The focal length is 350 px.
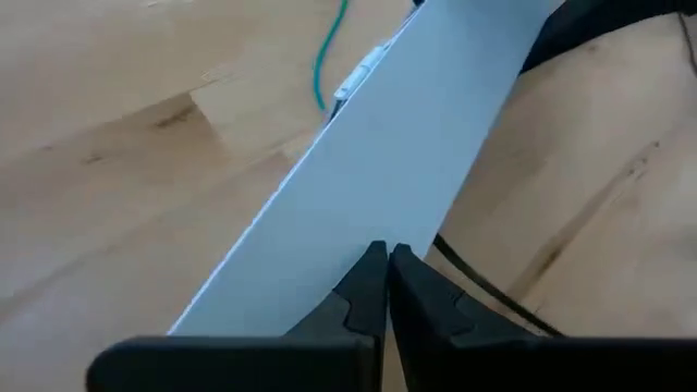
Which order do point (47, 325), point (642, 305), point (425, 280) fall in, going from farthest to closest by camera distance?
point (642, 305) → point (47, 325) → point (425, 280)

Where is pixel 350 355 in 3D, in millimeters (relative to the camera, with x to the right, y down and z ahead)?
(0, 15, 34)

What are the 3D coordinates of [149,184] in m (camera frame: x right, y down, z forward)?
(-0.067, -0.005, 0.117)

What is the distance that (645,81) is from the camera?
0.209m

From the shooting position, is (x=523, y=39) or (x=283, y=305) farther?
(x=523, y=39)

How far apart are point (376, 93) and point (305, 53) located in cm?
4.7

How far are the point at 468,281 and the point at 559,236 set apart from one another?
0.178 feet

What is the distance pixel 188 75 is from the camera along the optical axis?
0.424ft

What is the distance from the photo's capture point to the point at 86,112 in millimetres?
116

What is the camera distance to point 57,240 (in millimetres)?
106

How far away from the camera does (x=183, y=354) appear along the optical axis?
35mm

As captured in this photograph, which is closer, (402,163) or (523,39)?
(402,163)

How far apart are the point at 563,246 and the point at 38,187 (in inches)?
8.01

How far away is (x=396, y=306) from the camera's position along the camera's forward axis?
88 mm

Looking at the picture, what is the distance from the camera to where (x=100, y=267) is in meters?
0.108

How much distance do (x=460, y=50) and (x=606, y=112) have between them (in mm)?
113

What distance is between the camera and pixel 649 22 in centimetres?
22.4
